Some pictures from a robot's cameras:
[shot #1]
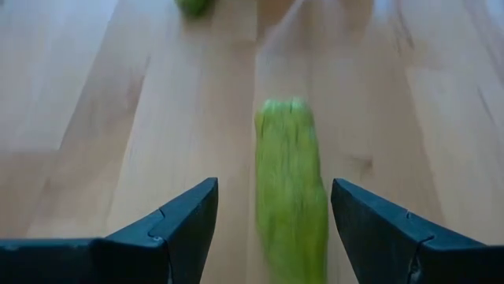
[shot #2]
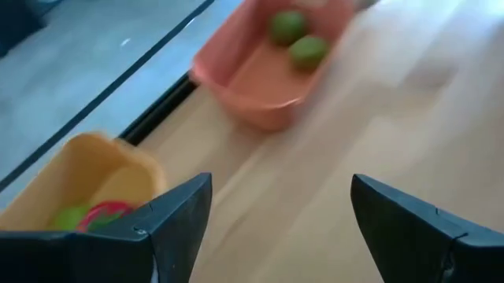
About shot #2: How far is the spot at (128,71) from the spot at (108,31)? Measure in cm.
50.9 cm
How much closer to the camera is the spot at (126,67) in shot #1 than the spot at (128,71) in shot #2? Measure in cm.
146.0 cm
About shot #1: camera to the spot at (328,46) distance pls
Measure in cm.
24.0 cm
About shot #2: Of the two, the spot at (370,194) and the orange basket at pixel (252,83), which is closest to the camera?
the spot at (370,194)
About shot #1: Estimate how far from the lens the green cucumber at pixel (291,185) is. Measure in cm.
13.8 cm
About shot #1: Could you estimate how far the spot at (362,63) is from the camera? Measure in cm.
23.4 cm
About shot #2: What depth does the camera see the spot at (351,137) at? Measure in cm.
32.0 cm
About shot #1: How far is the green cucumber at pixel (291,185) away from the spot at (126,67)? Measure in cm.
17.4 cm
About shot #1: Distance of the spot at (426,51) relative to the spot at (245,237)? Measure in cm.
24.5 cm
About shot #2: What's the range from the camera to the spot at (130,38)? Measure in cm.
180.8 cm
